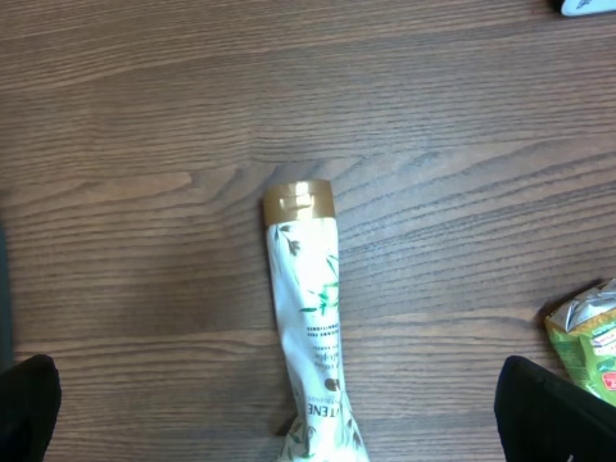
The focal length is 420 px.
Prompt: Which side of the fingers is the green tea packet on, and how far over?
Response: 216 mm right

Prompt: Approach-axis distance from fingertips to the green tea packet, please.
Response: 137 mm

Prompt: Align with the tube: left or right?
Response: right

